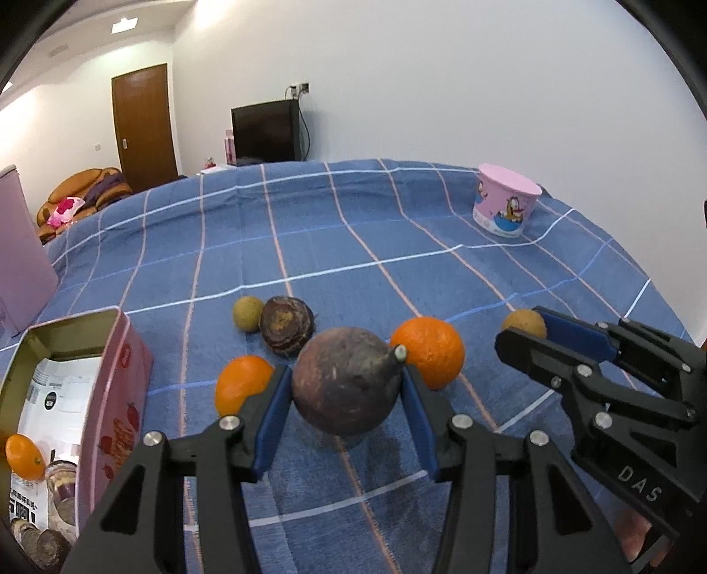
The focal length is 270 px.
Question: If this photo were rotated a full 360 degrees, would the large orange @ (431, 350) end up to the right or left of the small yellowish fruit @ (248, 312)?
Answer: right

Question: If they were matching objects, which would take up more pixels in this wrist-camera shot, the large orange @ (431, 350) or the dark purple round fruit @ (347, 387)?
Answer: the dark purple round fruit

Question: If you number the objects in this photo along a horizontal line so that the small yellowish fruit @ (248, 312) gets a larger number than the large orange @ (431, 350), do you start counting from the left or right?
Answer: right

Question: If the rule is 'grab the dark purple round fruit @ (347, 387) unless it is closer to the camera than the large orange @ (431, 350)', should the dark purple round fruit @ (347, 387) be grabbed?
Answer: no

